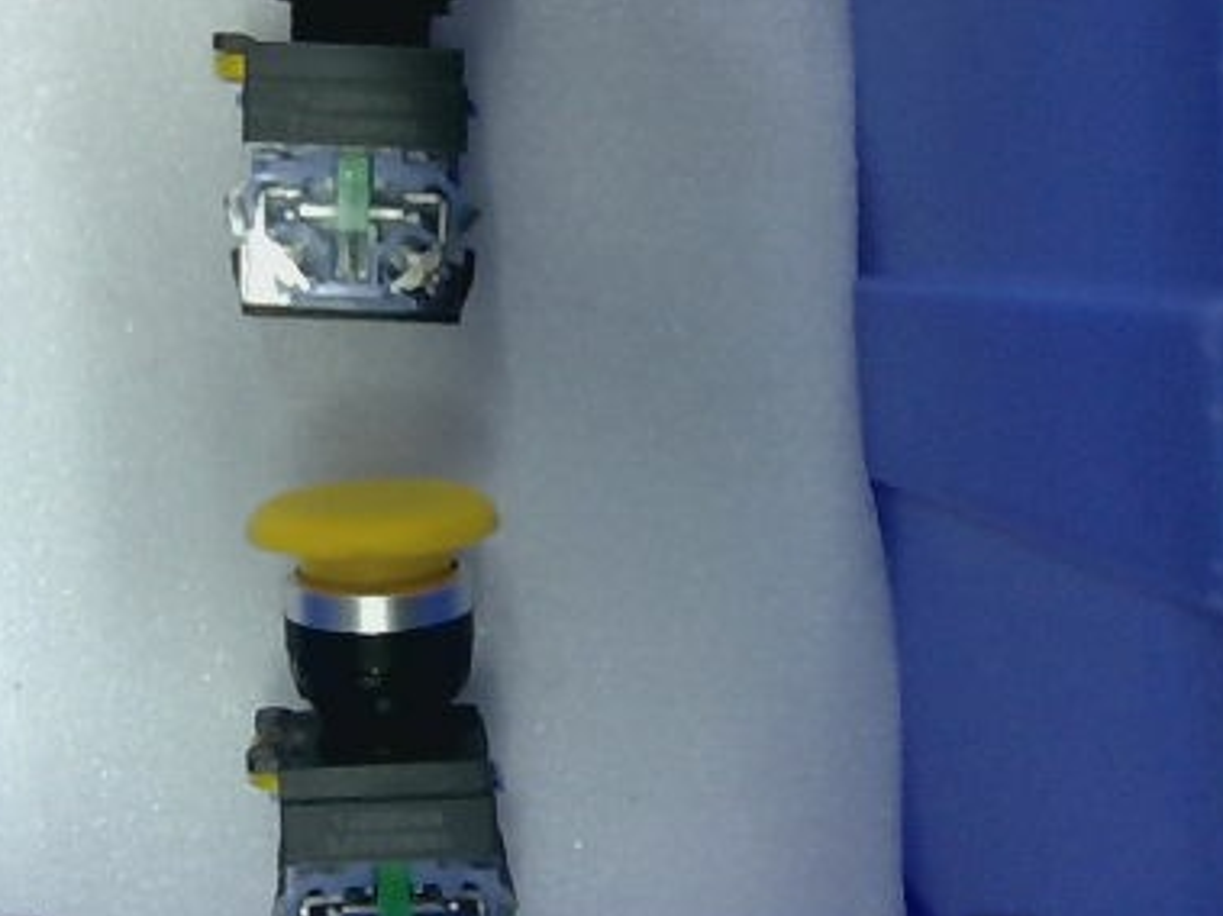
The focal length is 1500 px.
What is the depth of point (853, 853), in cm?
25.5
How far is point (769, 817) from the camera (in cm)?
25.5
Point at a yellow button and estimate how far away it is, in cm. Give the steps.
Position in the image: (366, 537)
Opposite edges: (256, 542), (495, 530)
Span in pixels = sqrt((495 - 256)**2 + (542 - 530)**2) = 239 px
Real span ~ 3.7 cm
Distance = focal length * real span / span in pixels = 1500 * 3.7 / 239 = 23.2 cm
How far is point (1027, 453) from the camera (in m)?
0.185
